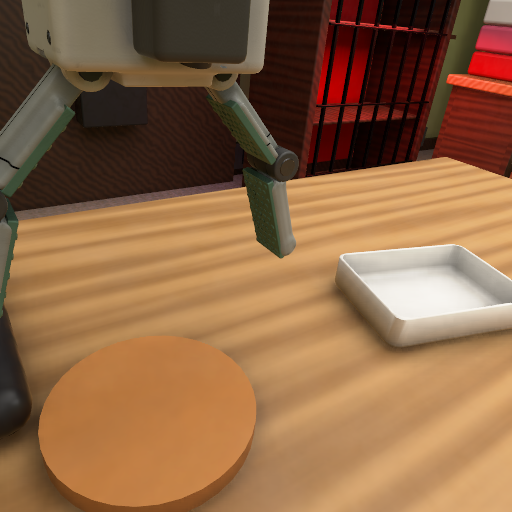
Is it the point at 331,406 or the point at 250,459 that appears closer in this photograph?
the point at 250,459

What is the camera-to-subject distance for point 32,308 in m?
0.34

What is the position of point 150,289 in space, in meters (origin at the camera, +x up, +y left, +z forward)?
(-0.029, 0.090, 0.372)

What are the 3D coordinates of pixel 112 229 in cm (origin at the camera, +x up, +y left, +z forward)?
(2.8, 15.2, 46.1)

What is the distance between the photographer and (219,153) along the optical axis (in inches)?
105.07

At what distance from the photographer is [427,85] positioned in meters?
2.45

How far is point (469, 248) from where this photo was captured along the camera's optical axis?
501mm

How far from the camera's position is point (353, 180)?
26.63 inches

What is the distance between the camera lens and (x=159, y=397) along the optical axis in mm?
256

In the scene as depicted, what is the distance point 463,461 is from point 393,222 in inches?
13.40

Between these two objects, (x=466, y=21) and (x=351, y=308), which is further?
(x=466, y=21)

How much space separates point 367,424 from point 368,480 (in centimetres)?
3.8

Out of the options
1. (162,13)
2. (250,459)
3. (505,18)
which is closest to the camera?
(162,13)

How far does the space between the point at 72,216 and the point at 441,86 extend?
4.04m

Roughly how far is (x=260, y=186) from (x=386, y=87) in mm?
2841

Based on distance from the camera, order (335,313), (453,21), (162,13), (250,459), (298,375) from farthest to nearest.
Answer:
(453,21) → (335,313) → (298,375) → (250,459) → (162,13)

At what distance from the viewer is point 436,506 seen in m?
0.23

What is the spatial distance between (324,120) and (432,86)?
0.77m

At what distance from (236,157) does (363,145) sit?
2.910ft

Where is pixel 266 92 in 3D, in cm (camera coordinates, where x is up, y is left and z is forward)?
(86.3, -5.5, 229.4)

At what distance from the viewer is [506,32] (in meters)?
2.18

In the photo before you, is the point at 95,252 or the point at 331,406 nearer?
the point at 331,406

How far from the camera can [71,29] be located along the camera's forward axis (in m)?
0.13
